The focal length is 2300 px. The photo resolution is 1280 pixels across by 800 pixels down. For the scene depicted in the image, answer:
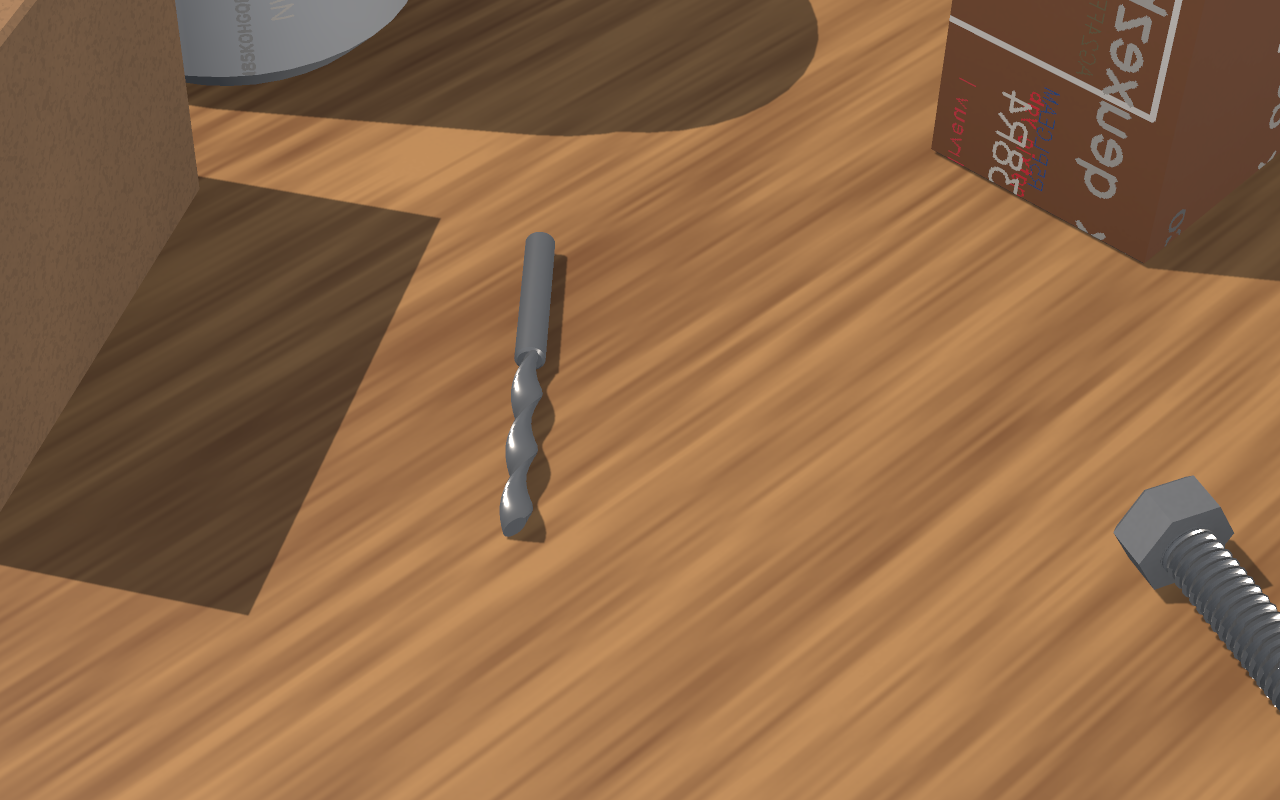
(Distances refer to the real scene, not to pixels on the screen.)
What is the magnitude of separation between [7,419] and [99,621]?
3.0 cm

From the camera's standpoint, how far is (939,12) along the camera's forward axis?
1.282ft

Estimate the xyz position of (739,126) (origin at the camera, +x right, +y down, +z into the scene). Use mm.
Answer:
(16, -43, 366)

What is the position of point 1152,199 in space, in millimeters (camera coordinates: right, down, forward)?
(74, -29, 335)

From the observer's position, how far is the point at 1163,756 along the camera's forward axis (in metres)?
0.276

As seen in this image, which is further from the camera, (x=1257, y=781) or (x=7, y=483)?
(x=7, y=483)

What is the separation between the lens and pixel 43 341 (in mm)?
302

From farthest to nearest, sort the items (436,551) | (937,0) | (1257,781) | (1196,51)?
(937,0), (1196,51), (436,551), (1257,781)

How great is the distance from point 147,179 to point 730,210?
8.7 centimetres

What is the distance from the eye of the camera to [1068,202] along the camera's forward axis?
0.347 meters

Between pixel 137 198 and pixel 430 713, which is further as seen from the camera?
pixel 137 198

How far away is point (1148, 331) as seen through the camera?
33.2cm

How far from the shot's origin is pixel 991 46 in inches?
13.45

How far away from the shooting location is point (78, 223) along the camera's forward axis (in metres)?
0.307

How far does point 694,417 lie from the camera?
1.038 ft

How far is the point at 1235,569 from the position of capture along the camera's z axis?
285mm

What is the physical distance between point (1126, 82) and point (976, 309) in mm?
39

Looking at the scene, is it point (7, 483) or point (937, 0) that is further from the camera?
point (937, 0)

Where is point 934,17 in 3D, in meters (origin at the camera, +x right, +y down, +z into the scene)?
(0.050, -0.065, 0.389)

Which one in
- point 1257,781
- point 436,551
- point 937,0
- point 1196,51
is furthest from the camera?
point 937,0

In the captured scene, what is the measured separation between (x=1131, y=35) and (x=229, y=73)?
13.8cm

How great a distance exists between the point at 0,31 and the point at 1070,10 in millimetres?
148
